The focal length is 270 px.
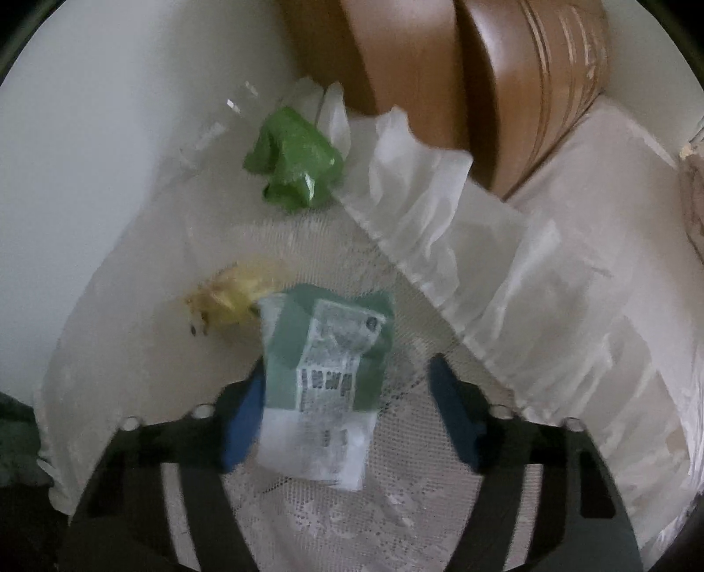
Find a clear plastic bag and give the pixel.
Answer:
(462, 247)

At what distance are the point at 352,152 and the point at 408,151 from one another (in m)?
0.038

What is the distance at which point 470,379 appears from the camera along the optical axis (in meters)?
0.118

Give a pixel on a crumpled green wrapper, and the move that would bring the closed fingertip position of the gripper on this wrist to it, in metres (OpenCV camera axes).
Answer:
(295, 163), offset (-0.036, -0.116, 0.026)

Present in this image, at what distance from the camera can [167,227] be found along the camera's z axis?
194 millimetres

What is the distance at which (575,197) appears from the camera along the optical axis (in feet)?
1.453

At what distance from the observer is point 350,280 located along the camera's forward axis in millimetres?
148

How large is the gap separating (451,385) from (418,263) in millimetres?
72

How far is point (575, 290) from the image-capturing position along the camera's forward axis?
113mm

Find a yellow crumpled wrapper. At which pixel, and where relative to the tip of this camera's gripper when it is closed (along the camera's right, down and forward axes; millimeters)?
(229, 295), offset (-57, -34, -13)

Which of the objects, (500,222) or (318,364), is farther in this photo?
(500,222)

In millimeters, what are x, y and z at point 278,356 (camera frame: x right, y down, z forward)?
(-27, 25, 97)

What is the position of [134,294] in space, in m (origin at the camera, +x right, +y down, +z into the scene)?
(-0.187, 0.004, 0.180)

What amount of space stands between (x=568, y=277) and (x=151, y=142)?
35.0cm

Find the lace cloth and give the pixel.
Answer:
[352,528]

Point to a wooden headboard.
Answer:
(462, 66)

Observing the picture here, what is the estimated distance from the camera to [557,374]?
103 millimetres

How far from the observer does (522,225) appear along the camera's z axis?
132mm

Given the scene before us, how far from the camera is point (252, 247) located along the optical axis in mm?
168

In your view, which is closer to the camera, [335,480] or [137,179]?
[335,480]

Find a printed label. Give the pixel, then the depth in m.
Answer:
(326, 365), 0.105 m

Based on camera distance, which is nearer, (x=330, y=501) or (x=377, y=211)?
(x=330, y=501)

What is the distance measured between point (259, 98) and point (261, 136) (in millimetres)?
95
